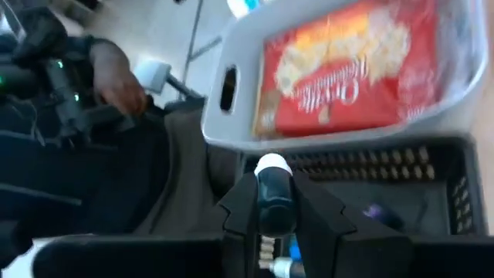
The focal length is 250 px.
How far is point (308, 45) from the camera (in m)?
0.218
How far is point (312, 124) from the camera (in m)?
0.206
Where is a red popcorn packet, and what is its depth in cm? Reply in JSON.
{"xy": [350, 65], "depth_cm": 18.8}
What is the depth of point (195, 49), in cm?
198.5
